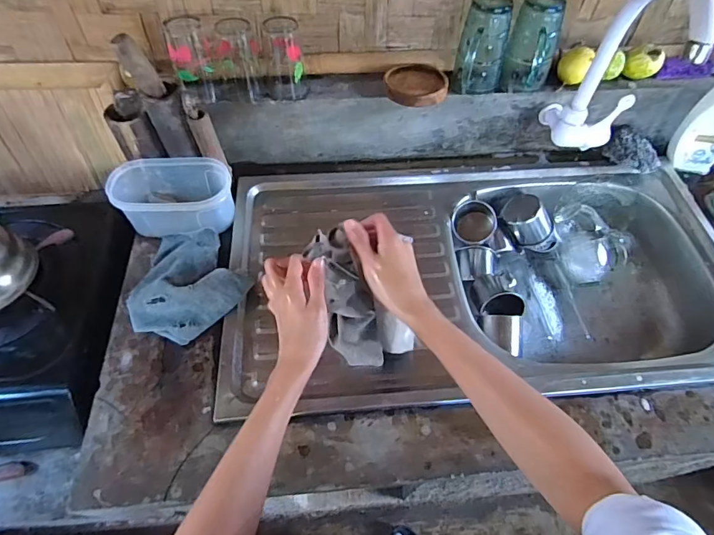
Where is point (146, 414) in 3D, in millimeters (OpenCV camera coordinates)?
(-253, 177, 531)

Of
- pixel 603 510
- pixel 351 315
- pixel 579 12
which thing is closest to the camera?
pixel 603 510

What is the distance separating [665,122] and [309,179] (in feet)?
2.078

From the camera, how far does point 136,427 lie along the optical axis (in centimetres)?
52.5

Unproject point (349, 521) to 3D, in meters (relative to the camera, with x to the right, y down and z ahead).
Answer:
(-0.020, 0.709, 1.224)

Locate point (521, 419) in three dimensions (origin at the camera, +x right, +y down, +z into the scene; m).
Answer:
(0.141, 0.130, 0.373)

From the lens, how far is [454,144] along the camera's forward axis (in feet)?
2.505

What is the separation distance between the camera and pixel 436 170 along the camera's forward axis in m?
0.753

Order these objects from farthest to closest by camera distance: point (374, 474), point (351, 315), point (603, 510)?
point (351, 315), point (374, 474), point (603, 510)

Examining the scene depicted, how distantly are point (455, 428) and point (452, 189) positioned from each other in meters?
0.393

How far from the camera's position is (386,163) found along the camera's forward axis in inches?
30.92

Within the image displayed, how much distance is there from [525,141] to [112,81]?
26.88 inches

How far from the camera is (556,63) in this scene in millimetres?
711

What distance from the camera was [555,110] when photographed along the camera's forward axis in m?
0.706

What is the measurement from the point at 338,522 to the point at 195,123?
110.6cm

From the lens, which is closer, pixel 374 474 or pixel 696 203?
pixel 374 474

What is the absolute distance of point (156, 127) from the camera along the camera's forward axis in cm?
63.4

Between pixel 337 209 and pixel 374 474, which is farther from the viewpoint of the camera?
pixel 337 209

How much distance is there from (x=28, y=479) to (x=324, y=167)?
0.624 m

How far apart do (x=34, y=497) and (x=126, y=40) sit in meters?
0.592

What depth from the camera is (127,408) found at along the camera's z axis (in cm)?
53.8

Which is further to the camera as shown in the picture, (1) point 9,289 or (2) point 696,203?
(2) point 696,203

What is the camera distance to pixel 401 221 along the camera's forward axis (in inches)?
27.65
